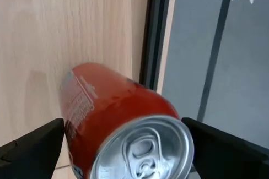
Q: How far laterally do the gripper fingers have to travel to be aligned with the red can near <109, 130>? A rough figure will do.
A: For the red can near <109, 130>: 0.01 metres to the left.
